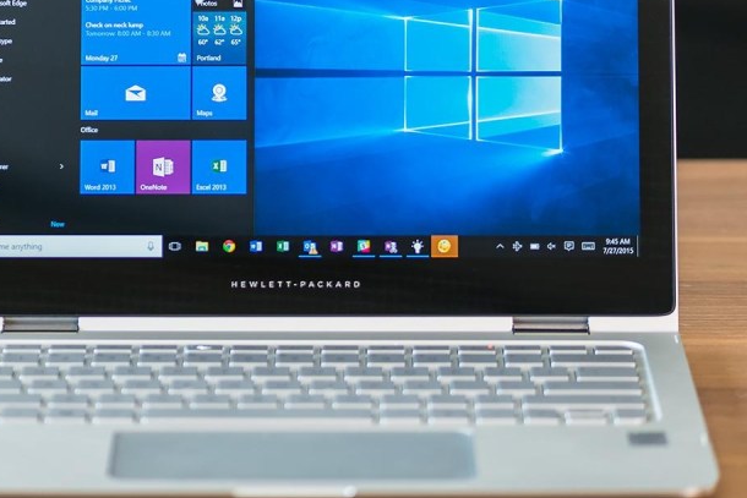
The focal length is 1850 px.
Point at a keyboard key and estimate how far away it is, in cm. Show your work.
Pixel: (259, 415)
Opposite edges: (141, 415), (374, 417)
Span in pixels = sqrt((374 - 141)^2 + (417 - 415)^2) = 233 px
True span ≈ 9.1 cm
Distance = focal length * true span / span in pixels = 1850 * 9.1 / 233 = 72.3 cm
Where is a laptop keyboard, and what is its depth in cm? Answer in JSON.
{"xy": [293, 386], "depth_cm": 74.2}
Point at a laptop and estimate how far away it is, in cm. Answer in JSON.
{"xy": [294, 171], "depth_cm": 79.9}
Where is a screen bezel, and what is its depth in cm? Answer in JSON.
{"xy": [374, 275], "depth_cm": 79.3}
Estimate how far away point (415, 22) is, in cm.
80.2
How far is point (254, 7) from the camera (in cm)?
80.0
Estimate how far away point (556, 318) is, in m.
0.79
